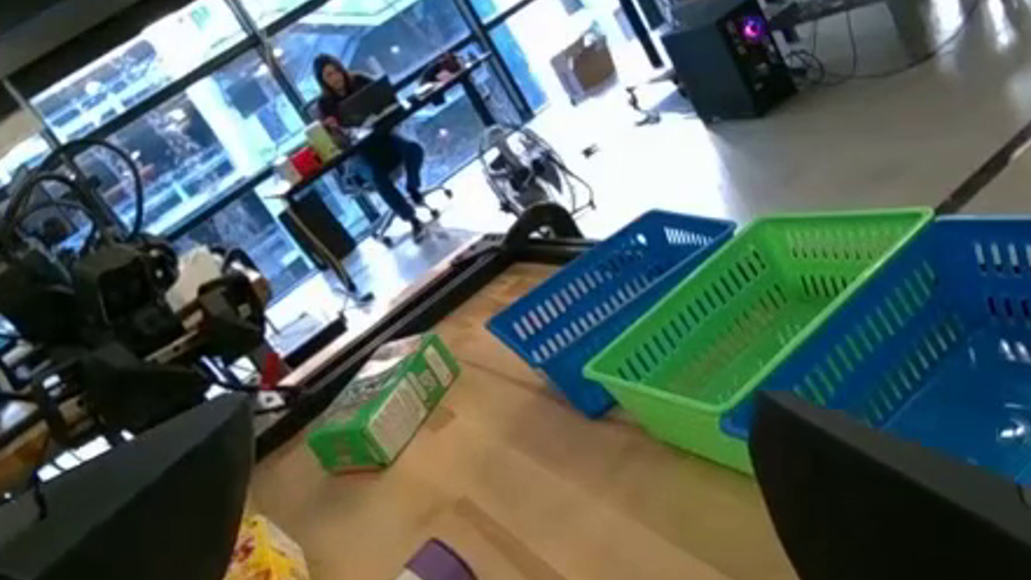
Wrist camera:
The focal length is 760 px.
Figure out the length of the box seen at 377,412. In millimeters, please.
Approx. 135 millimetres

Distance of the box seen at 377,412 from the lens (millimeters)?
Approx. 567 millimetres

